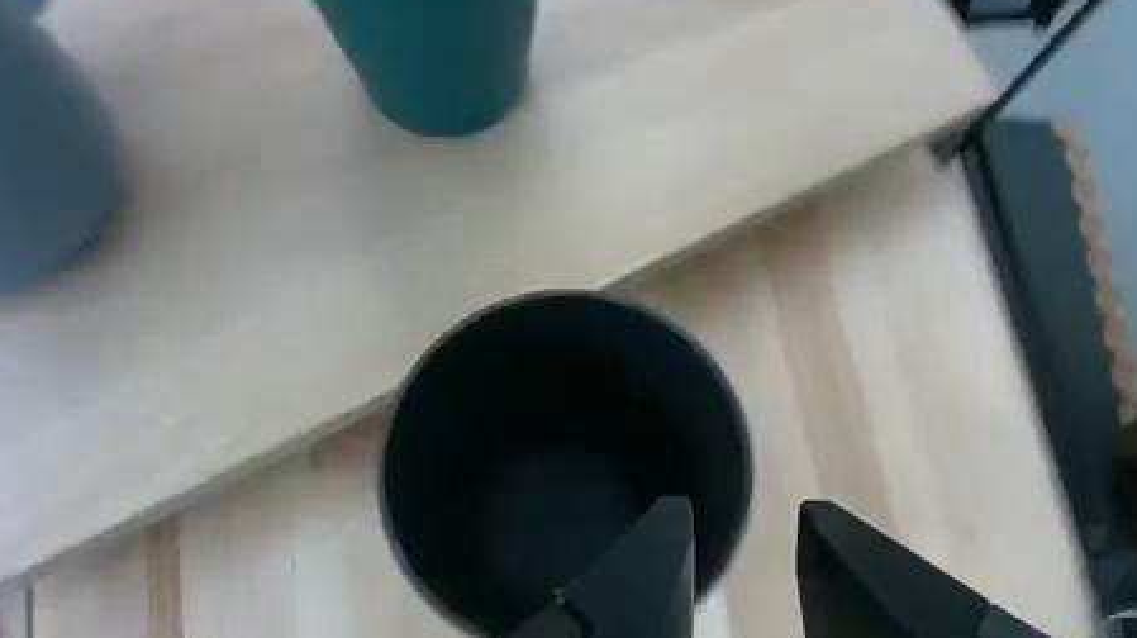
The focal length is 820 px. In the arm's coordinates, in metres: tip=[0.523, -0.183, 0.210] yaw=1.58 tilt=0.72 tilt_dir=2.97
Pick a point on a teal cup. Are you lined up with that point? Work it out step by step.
Teal cup: pixel (426, 16)
Where the gripper would land if it went straight down: (635, 622)
Error right in the image ≈ -0.065 m
Error up in the image ≈ 0.146 m
Image right, in the arm's axes = (cos(yaw), sin(yaw)) = (cos(1.58), sin(1.58)) = (-0.009, 1.000)
Image up, in the arm's axes = (-sin(yaw), cos(yaw)) = (-1.000, -0.009)
Move = error right × image right + error up × image up = -0.065 × (-0.009, 1.000) + 0.146 × (-1.000, -0.009) = (-0.145, -0.066) m
Target = tip + move = (0.523, -0.183) + (-0.145, -0.066) = (0.378, -0.249) m
Distance to move = √((-0.145)² + (-0.066)²) = 0.159 m
Lined up (within 0.02 m)? 0.159 ≥ 0.02, so no
